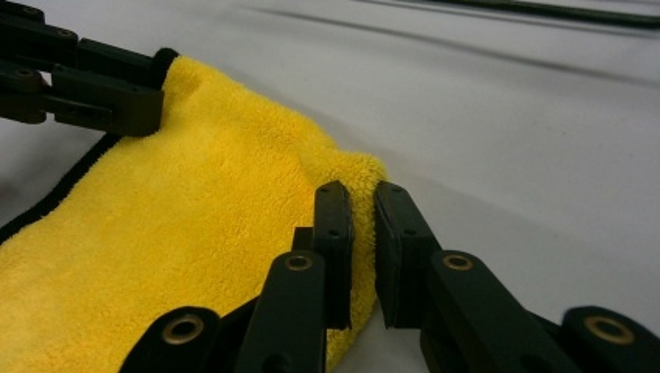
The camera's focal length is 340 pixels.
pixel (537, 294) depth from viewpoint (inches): 4
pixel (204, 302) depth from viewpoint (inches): 4
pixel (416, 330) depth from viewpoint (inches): 3
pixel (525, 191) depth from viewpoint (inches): 4
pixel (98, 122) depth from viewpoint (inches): 6
